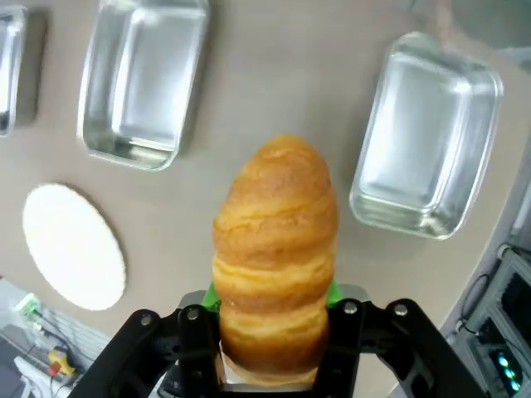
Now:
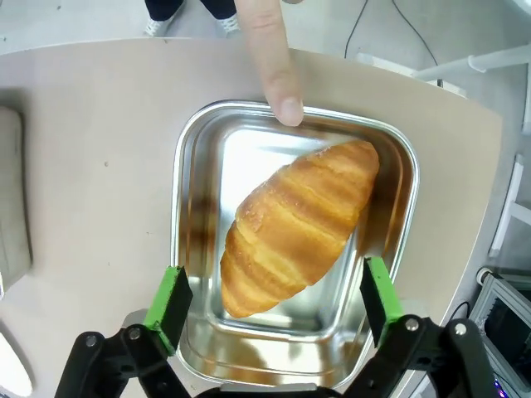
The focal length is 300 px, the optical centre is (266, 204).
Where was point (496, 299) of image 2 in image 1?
[514, 274]
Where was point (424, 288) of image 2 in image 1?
[492, 183]
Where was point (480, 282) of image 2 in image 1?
[500, 257]
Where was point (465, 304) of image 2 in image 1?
[485, 277]
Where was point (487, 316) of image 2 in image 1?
[505, 289]
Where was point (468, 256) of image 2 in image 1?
[517, 167]
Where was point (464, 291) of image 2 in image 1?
[485, 264]
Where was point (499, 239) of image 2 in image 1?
[521, 219]
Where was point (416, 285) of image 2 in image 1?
[488, 180]
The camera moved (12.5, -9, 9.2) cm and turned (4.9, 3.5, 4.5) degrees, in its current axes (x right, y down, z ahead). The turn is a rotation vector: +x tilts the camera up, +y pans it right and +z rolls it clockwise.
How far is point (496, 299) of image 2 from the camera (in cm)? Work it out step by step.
Match in image 1: (514, 274)
Lens distortion: too large to triangulate
Depth ≈ 102.8 cm
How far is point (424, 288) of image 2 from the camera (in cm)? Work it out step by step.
Match in image 1: (492, 183)
Lens distortion: too large to triangulate
Depth ≈ 21.9 cm
